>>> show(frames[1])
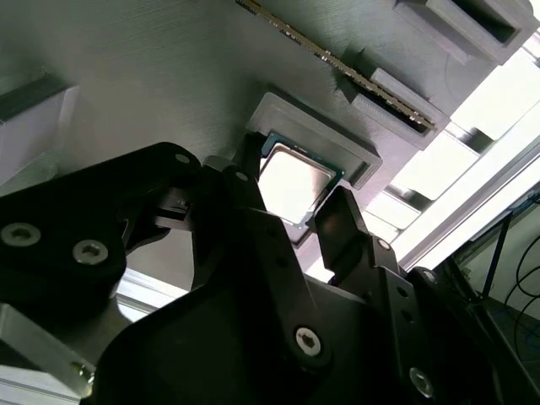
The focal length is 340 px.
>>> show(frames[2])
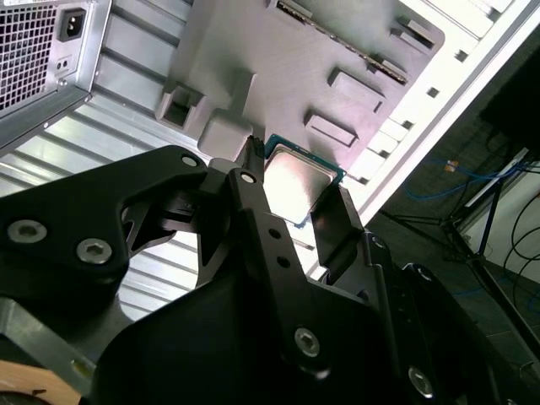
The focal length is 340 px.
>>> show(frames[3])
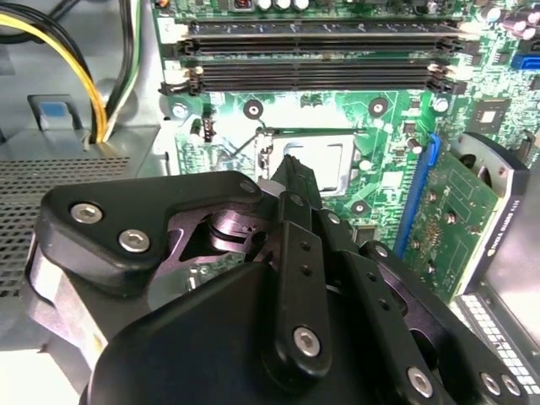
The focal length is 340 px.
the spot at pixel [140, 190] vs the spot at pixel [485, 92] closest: the spot at pixel [140, 190]
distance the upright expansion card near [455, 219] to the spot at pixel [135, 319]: 181 millimetres
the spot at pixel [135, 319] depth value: 66 millimetres
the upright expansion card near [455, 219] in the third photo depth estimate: 188 millimetres
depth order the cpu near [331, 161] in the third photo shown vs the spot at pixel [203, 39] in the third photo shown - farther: the cpu near [331, 161] in the third photo shown
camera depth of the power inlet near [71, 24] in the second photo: 272 millimetres
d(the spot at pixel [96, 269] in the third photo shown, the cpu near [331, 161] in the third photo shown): 170 millimetres
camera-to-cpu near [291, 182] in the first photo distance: 146 millimetres
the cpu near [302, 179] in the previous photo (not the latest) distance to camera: 149 millimetres
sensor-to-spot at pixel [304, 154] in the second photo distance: 144 millimetres
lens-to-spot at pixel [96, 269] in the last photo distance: 68 millimetres
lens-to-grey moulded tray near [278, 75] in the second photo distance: 327 millimetres
